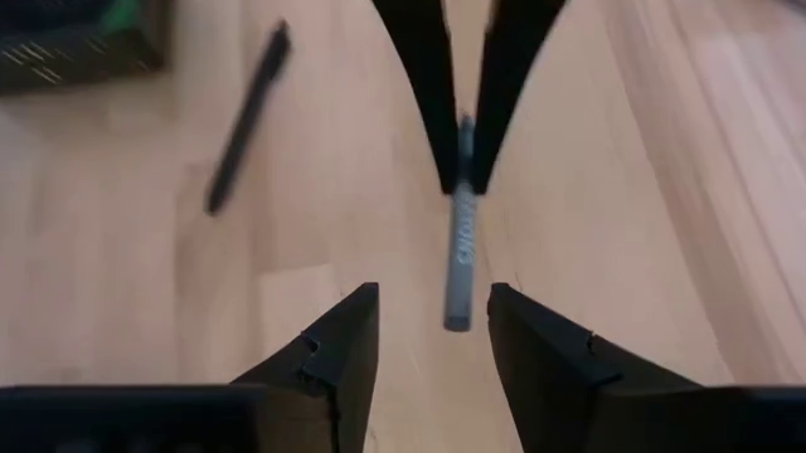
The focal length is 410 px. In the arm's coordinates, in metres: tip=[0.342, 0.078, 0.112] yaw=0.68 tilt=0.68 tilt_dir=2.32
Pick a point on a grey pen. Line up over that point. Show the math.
Grey pen: pixel (462, 215)
Spot straight below the gripper: (438, 302)
Error right in the image ≈ 0.008 m
Error up in the image ≈ 0.028 m
Image right, in the arm's axes = (cos(yaw), sin(yaw)) = (cos(0.68), sin(0.68)) = (0.778, 0.629)
Image up, in the arm's axes = (-sin(yaw), cos(yaw)) = (-0.629, 0.778)
Move = error right × image right + error up × image up = 0.008 × (0.778, 0.629) + 0.028 × (-0.629, 0.778) = (-0.011, 0.027) m
Goal = tip + move = (0.342, 0.078) + (-0.011, 0.027) = (0.331, 0.105) m
Distance to move = √((-0.011)² + 0.027²) = 0.029 m
Lined up before the move (within 0.02 m)? 0.029 ≥ 0.02, so no
